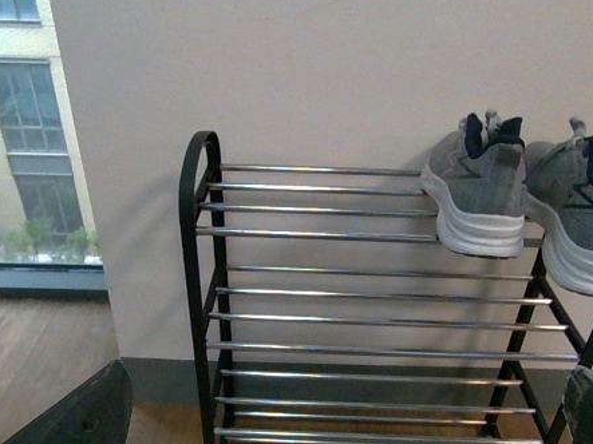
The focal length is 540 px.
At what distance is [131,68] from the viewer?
637 mm

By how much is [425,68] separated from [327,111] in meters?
0.12

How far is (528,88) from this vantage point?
63.2 cm

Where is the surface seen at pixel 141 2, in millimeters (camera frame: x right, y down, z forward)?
(-170, -240, 604)

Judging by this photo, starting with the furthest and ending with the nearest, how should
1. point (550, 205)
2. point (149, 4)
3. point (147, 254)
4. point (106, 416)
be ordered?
point (147, 254) → point (149, 4) → point (550, 205) → point (106, 416)

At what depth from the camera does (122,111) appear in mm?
660

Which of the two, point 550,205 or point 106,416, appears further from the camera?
point 550,205

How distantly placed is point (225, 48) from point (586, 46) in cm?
40.5

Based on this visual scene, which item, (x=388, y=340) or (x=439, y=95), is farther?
(x=388, y=340)

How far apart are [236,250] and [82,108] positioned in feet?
0.86

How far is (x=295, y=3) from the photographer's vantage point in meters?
0.60

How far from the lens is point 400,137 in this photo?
65.6cm

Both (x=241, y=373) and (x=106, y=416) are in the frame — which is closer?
(x=106, y=416)

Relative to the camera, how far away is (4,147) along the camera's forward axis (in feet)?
3.73

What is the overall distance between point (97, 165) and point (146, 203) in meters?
0.08

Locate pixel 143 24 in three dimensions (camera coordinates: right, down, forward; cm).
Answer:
(-17.1, -21.9, 61.4)

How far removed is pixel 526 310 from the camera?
76.0 centimetres

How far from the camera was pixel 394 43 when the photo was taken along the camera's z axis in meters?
0.61

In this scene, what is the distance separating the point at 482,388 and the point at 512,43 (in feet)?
1.75

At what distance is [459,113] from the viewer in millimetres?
639

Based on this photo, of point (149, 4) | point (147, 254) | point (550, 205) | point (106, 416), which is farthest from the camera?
point (147, 254)

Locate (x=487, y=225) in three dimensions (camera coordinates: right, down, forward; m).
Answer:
(0.175, 0.004, 0.490)

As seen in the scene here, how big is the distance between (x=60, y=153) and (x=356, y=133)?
74.9 centimetres
